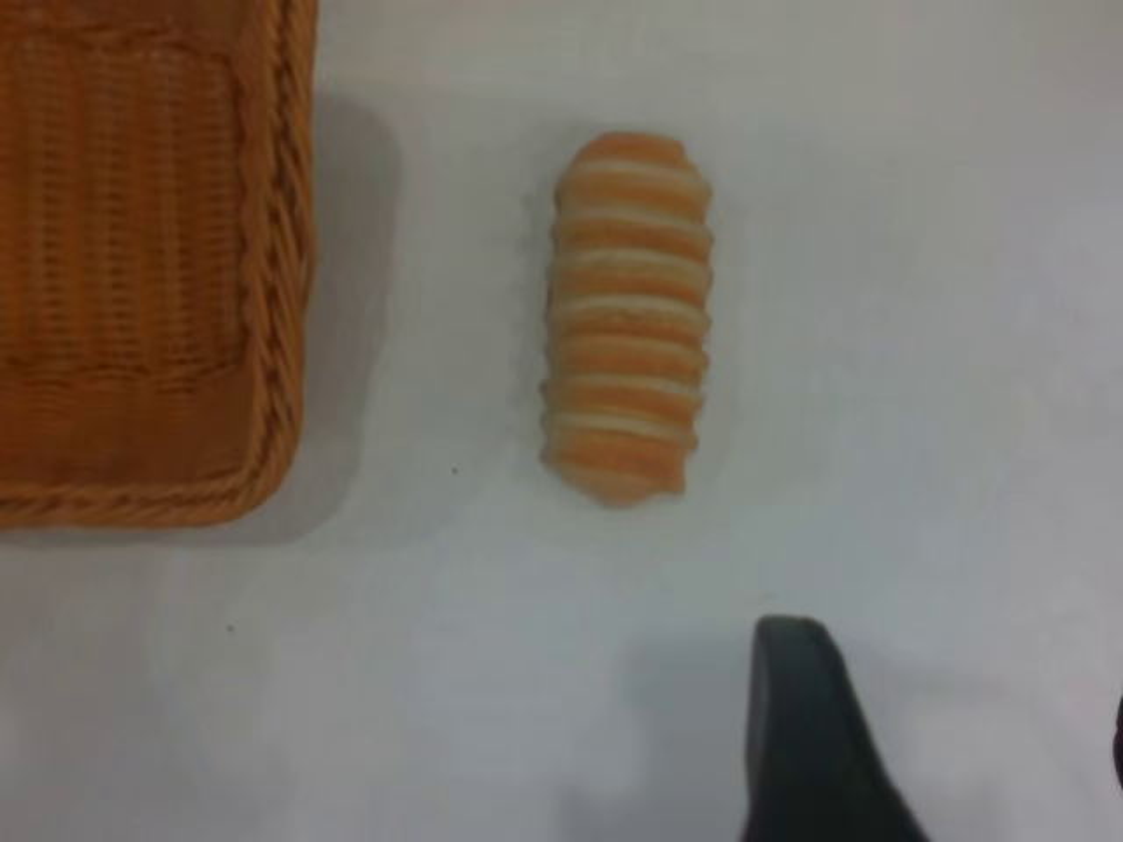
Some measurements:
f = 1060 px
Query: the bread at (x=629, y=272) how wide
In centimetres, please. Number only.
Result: 6.1
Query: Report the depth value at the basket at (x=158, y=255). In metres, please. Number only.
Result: 0.430
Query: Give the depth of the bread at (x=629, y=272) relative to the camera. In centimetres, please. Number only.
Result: 39.6
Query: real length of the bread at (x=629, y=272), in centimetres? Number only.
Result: 14.4
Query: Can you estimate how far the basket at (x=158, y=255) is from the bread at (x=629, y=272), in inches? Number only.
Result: 7.4
